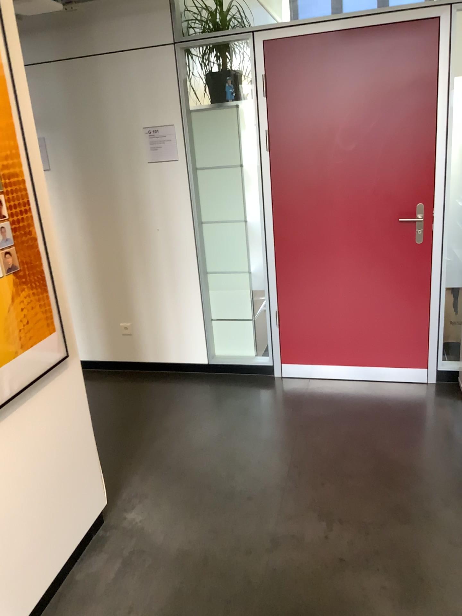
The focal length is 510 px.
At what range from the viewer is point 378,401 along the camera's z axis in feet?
10.2

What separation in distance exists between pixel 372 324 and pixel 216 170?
4.64ft

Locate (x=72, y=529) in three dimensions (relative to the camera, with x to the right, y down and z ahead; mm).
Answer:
(-623, 901, 2031)

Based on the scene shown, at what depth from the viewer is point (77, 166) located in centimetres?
345

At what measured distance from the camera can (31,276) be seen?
1757mm

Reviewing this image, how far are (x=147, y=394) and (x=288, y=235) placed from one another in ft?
4.63

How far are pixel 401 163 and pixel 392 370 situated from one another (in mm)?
1309

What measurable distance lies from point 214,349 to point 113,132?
1620 mm

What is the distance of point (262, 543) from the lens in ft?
6.91

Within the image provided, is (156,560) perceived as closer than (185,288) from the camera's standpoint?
Yes

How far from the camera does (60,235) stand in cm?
360

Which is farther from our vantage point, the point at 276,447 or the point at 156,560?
the point at 276,447

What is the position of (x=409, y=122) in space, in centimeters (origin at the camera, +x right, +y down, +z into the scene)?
(100, -99, 287)

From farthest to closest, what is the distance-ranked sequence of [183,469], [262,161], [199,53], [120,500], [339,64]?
[199,53], [262,161], [339,64], [183,469], [120,500]

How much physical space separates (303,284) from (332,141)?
2.90 feet

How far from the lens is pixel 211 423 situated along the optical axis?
304 cm

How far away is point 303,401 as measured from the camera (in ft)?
10.5

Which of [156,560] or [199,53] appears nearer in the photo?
[156,560]

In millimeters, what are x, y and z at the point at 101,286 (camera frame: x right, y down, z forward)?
(-932, -108, 3721)

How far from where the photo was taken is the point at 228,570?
78.4 inches

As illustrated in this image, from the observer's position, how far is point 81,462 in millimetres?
2115

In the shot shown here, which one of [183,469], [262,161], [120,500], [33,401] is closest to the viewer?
[33,401]

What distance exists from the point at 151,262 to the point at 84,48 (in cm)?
140
